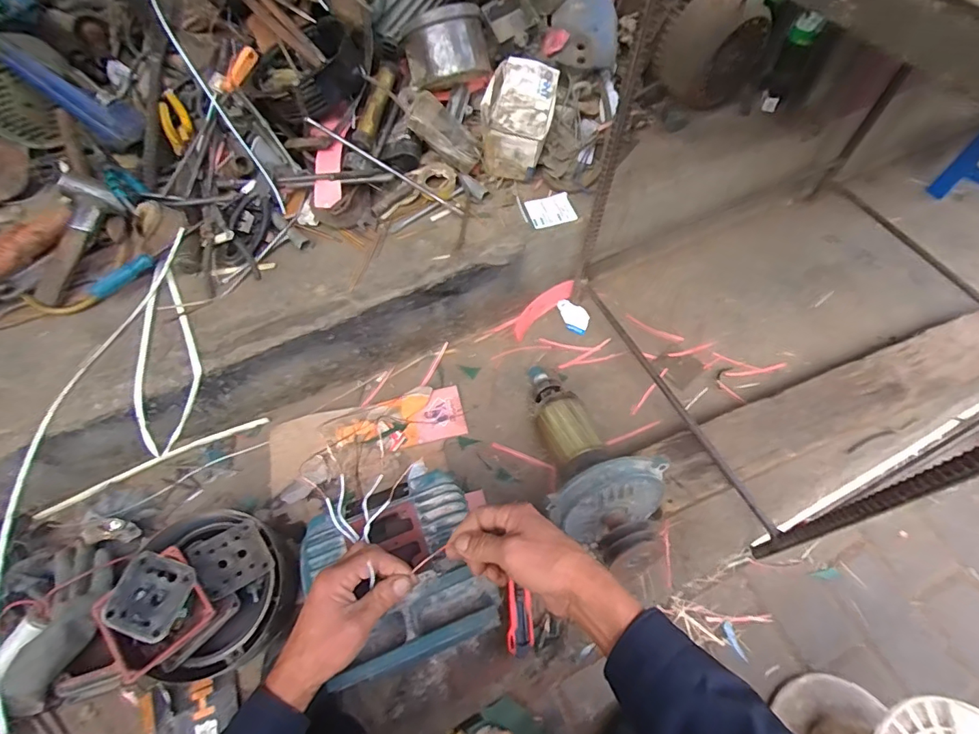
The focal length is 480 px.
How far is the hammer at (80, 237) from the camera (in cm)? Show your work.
Edges: (84, 177), (56, 306)
True size parallel to the image plane ≈ 20.0 cm
Apparent size = √((84 − 56)² + (306 − 177)²) = 132 px
Depth = focal length × true size ÷ apparent size = 480 × 20.0 ÷ 132 = 72.7 cm
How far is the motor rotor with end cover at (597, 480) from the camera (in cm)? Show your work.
Edges: (532, 367), (609, 565)
True size parallel to the image plane ≈ 30.9 cm
Apparent size = √((609 − 532)² + (565 − 367)²) = 212 px
Depth = focal length × true size ÷ apparent size = 480 × 30.9 ÷ 212 = 70.0 cm
